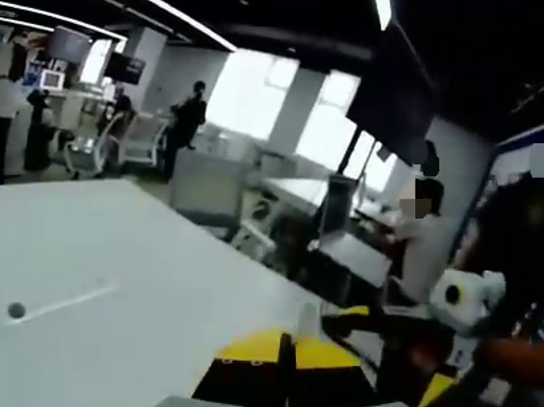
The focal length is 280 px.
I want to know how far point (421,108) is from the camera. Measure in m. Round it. Approximately 0.95 meters.
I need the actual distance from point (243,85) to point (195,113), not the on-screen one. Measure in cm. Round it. Approximately 185 centimeters.
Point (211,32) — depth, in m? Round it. Approximately 4.28 meters.
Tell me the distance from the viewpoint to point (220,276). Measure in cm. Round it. Approximately 74 centimeters.
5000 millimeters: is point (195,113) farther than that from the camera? No.
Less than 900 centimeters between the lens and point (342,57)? Yes.
